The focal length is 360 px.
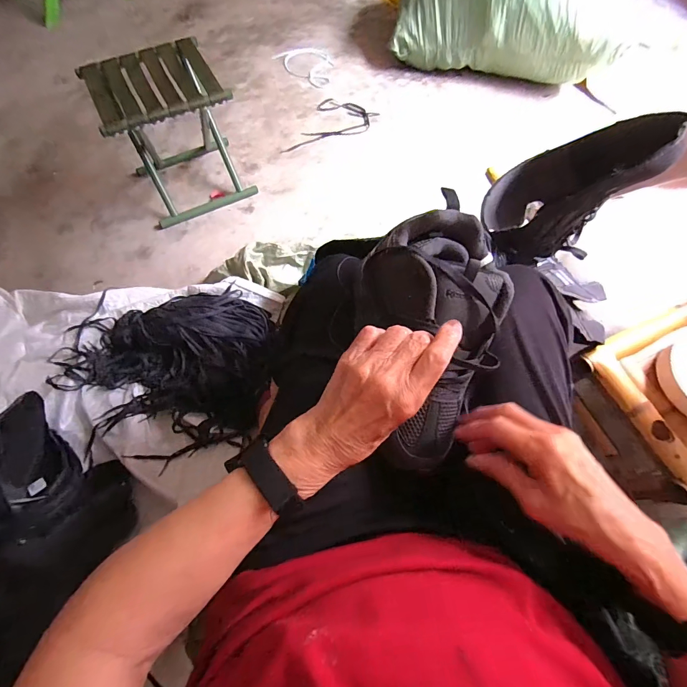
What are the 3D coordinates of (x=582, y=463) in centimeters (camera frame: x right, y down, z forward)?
(17.7, 8.9, 26.5)

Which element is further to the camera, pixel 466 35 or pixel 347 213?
pixel 466 35

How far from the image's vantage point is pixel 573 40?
117.1 cm

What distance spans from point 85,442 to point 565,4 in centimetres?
179.1

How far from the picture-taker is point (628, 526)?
0.25 meters

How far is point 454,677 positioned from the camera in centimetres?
21.4

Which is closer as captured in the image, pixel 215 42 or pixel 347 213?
pixel 347 213

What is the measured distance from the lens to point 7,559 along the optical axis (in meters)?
0.54

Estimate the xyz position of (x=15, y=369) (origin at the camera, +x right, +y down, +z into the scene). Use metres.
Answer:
(-0.800, 0.063, 0.881)

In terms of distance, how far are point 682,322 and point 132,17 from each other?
223.1 cm

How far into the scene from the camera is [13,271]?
1.01 m

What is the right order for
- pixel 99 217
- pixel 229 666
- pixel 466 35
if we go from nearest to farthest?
1. pixel 229 666
2. pixel 99 217
3. pixel 466 35

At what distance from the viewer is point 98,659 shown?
21.2cm

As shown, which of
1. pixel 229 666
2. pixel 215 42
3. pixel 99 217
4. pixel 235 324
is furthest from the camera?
pixel 215 42

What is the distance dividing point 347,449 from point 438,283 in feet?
0.52

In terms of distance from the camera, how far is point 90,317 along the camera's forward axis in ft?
3.03

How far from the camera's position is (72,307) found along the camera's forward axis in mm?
911

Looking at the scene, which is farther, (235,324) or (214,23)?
(214,23)

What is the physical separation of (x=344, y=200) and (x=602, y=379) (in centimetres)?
85.7

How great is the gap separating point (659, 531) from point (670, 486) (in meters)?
0.42

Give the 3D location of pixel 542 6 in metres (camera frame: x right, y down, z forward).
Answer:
(0.609, -1.027, 1.126)

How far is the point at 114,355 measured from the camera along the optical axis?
0.84 m

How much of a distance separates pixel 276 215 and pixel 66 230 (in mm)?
602
